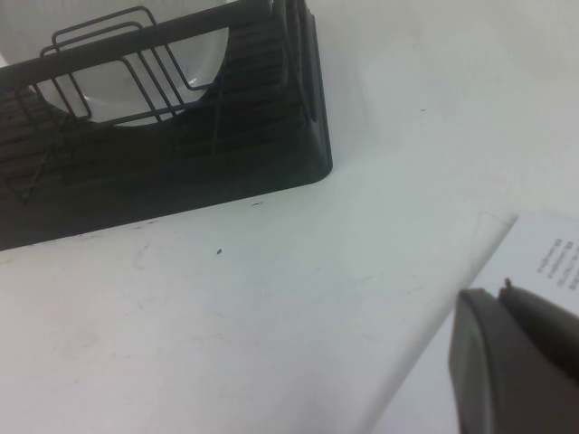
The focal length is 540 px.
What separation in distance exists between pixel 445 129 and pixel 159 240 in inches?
8.27

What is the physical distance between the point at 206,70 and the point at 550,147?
25.8 centimetres

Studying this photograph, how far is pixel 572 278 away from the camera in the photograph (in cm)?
26.1

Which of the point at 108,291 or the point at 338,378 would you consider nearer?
the point at 338,378

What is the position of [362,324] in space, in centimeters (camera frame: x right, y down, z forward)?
(4.0, 5.1, 27.5)

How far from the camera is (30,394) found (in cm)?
30.2

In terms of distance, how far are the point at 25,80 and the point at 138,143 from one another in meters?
0.094

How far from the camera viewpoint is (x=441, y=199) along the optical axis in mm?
329

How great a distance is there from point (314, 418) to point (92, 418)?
0.377 feet

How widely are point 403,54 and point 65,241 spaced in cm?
30.7

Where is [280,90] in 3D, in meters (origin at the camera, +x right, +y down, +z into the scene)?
(-0.002, -0.101, 0.415)

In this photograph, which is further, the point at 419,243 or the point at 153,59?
the point at 153,59

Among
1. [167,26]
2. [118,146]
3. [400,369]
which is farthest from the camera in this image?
[118,146]

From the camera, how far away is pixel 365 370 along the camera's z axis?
25.4cm

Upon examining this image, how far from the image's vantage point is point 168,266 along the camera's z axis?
1.151 ft

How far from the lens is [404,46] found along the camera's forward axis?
0.467m

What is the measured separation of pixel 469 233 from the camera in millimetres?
303

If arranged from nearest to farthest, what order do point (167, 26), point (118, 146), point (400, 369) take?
point (400, 369) → point (167, 26) → point (118, 146)

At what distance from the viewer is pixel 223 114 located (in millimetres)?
419

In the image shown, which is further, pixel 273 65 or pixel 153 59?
pixel 273 65

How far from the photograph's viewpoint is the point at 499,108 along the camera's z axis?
379mm

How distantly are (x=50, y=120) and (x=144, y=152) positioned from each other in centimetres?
10.9

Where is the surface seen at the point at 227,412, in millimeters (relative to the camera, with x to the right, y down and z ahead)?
(-26, 89, 257)
